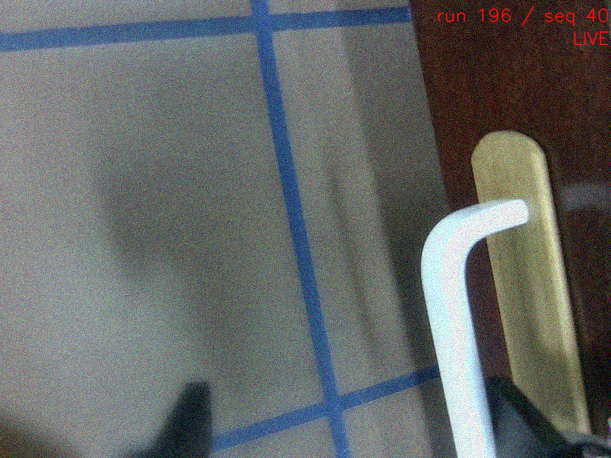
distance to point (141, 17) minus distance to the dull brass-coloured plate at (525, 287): 0.09 m
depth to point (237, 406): 0.27 m
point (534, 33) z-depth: 0.13 m
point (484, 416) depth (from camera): 0.13 m
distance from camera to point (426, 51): 0.17 m
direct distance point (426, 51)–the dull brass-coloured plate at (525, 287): 0.09 m
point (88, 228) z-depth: 0.24 m
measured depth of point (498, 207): 0.14 m
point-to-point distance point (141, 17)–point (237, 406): 0.23 m
